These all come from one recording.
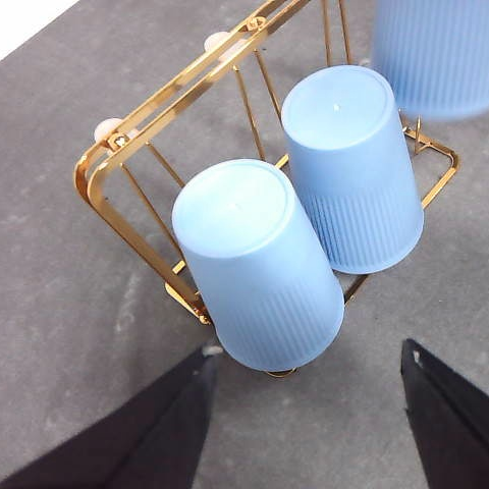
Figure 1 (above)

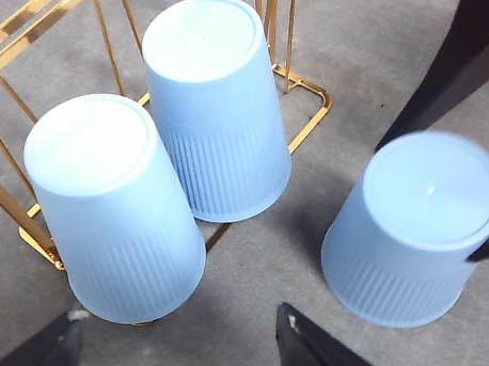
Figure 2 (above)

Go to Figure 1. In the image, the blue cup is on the right.
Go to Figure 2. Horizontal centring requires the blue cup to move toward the right.
